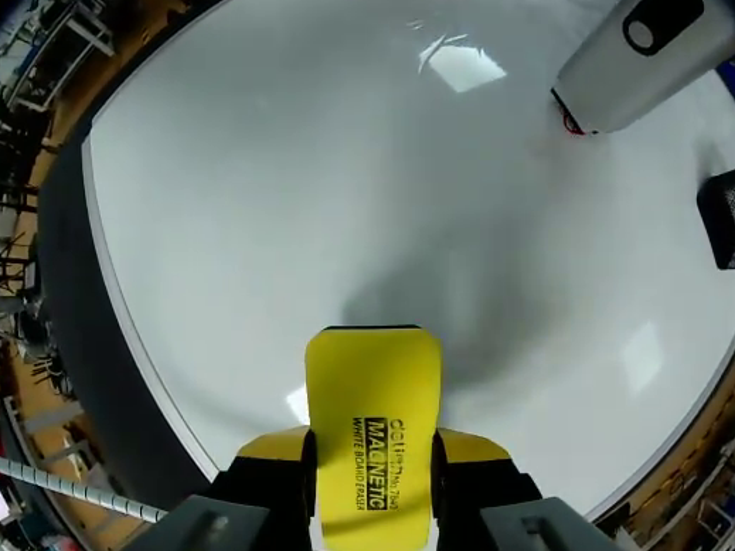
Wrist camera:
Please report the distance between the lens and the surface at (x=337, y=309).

Approx. 15.3 centimeters.

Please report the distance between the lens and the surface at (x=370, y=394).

Approx. 9.4 centimeters.

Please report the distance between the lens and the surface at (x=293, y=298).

Approx. 15.6 centimeters.

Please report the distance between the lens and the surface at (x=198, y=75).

Approx. 17.6 centimeters.

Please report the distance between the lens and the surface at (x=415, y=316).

Approx. 14.9 centimeters.

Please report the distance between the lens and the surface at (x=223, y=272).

Approx. 16.1 centimeters.

